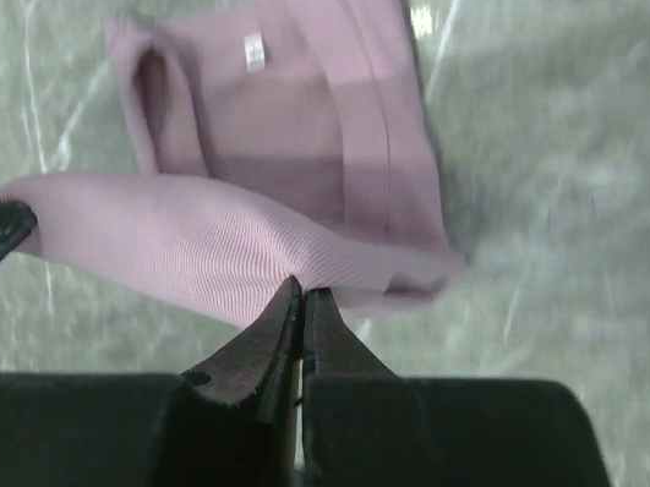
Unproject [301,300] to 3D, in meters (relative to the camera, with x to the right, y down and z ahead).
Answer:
(-0.006, 0.014, 0.124)

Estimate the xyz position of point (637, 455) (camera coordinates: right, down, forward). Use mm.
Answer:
(171, 116, 265)

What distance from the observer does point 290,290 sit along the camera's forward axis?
0.429 ft

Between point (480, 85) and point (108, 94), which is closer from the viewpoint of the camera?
point (480, 85)

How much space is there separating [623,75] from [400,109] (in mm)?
99

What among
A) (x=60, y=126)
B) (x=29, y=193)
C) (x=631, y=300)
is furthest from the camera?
(x=60, y=126)

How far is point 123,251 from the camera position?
0.197 meters

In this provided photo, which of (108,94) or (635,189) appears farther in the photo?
(108,94)

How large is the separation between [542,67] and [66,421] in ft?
0.788

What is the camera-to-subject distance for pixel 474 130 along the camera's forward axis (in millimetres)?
241

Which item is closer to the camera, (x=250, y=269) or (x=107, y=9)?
(x=250, y=269)

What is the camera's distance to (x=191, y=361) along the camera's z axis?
381mm

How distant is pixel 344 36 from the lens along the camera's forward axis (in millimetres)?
240

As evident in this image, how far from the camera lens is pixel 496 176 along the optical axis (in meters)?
0.244

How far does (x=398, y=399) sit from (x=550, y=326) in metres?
0.257

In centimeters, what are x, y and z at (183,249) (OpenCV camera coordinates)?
(-5.2, 0.2, 17.6)

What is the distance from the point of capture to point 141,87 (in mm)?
300

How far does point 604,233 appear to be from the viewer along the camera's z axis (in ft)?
0.765

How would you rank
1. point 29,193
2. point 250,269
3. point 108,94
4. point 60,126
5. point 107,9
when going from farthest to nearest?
point 60,126, point 108,94, point 107,9, point 29,193, point 250,269

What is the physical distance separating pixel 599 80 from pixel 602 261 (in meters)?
0.087

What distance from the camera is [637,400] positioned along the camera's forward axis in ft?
0.835

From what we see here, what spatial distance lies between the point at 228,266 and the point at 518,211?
6.14 inches
